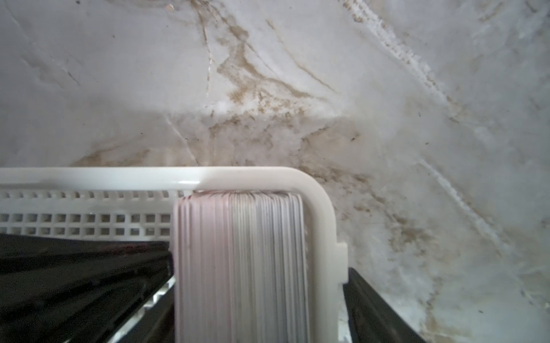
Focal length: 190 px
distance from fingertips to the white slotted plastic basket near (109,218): 10.1 cm.
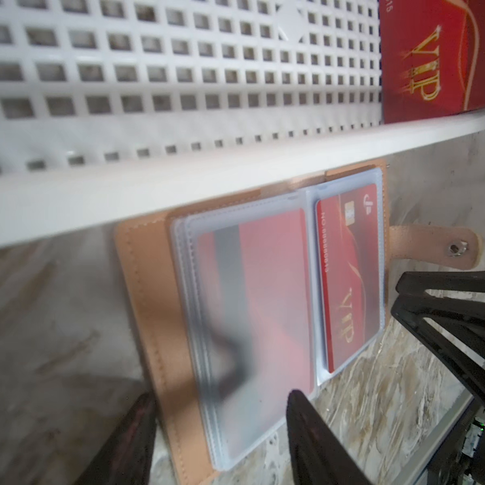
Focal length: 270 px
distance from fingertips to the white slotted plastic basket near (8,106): 10.2 cm.
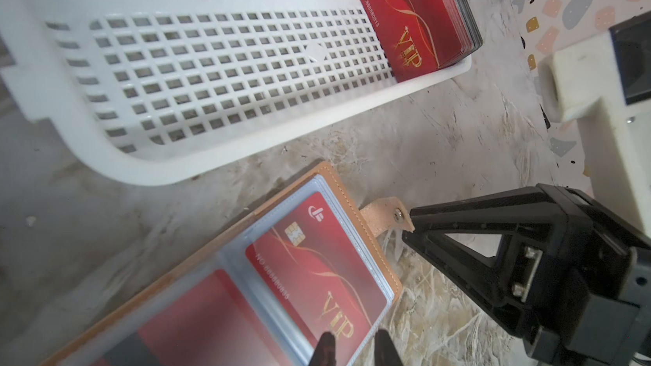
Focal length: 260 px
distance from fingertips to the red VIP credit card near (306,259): 5.9 cm.
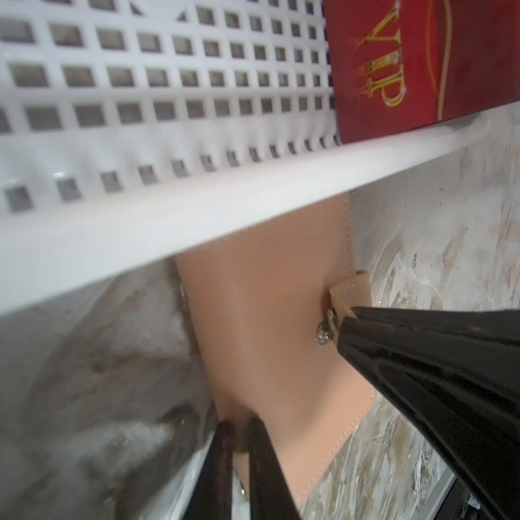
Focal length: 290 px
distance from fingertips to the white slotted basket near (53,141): 9.3 cm.
